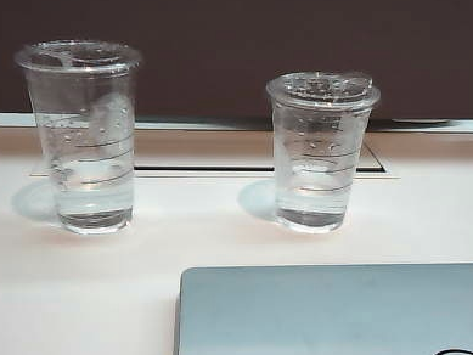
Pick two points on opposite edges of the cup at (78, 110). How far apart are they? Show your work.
Real span ≈ 16.3 cm
Edges: (78, 40), (78, 232)
Span in the image = 232 - 40 = 192 px
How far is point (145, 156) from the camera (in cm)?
64.9
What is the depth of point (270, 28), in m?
0.661
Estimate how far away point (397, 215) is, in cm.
53.1
